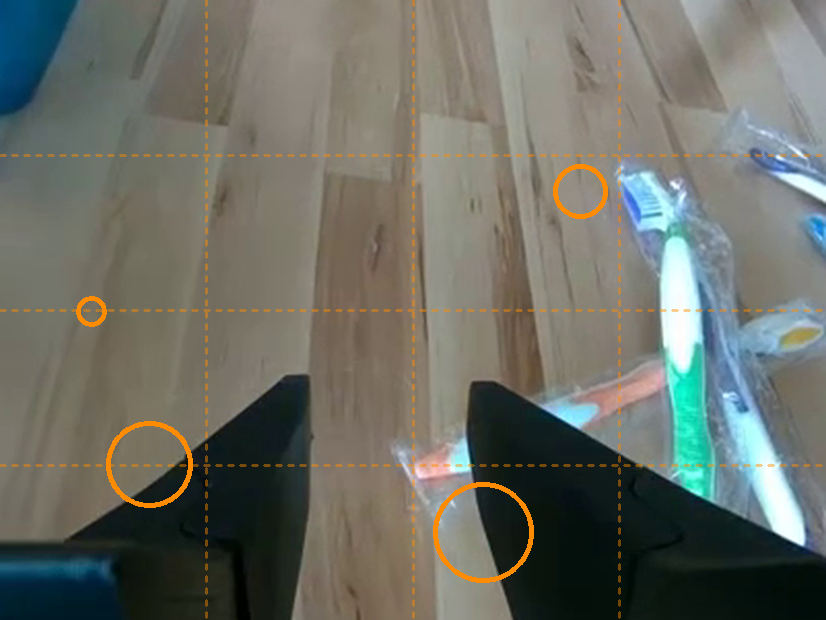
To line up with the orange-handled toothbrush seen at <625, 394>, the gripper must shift right.
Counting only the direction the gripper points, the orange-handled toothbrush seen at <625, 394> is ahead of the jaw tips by 0.131 m.
